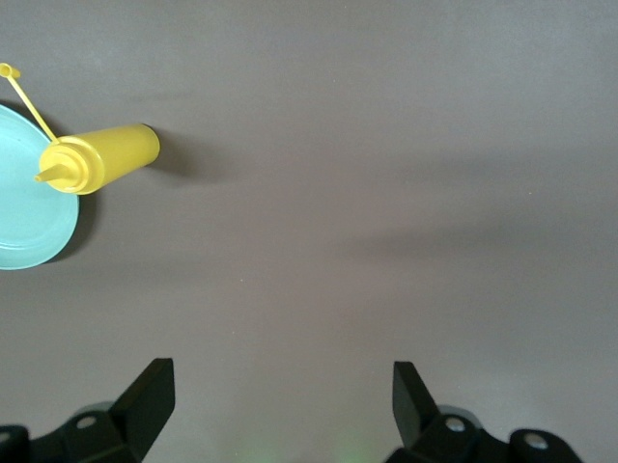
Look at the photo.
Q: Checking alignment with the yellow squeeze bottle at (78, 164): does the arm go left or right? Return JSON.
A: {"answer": "left"}
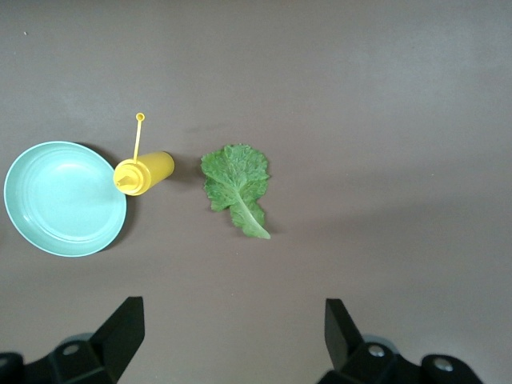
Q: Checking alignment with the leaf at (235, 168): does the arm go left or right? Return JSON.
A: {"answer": "left"}
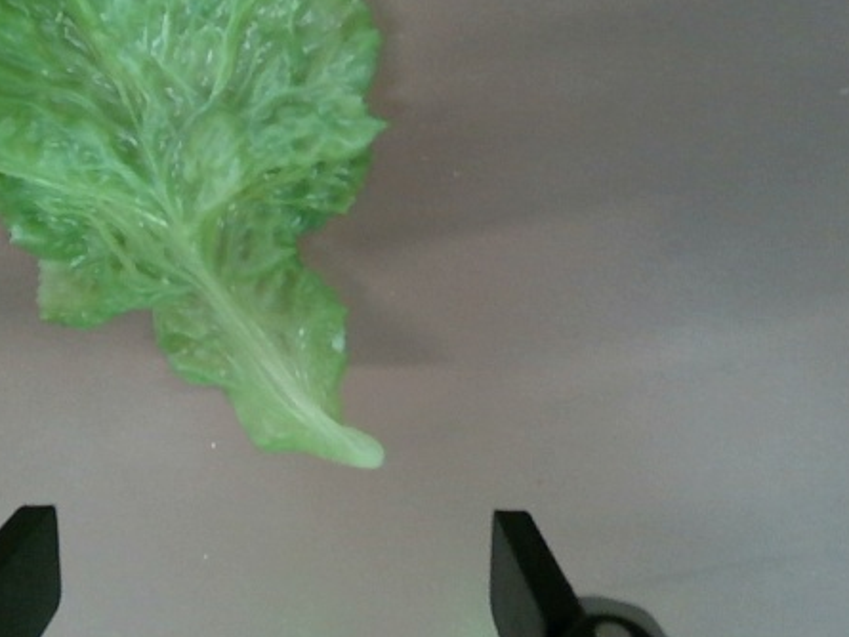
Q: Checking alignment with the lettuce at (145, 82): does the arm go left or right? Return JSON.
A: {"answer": "left"}
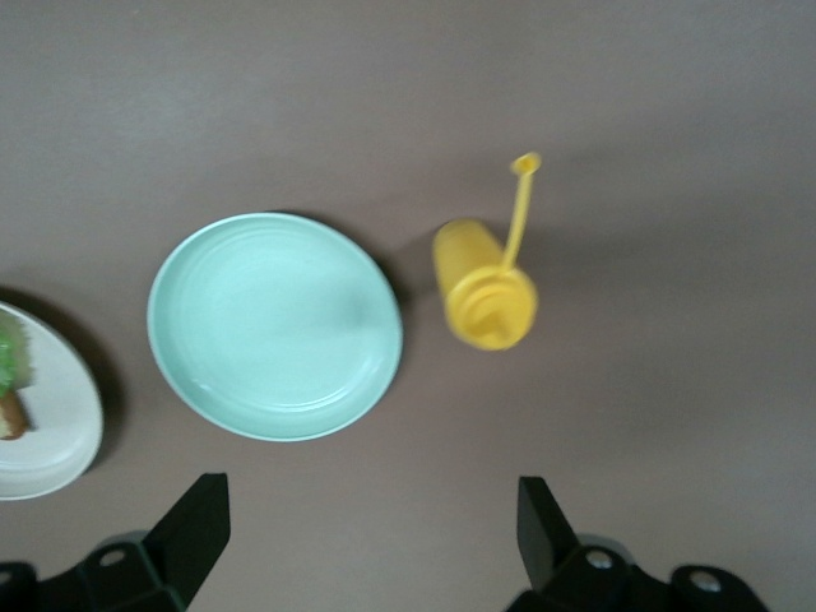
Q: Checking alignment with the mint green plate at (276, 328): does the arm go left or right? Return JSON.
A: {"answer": "left"}
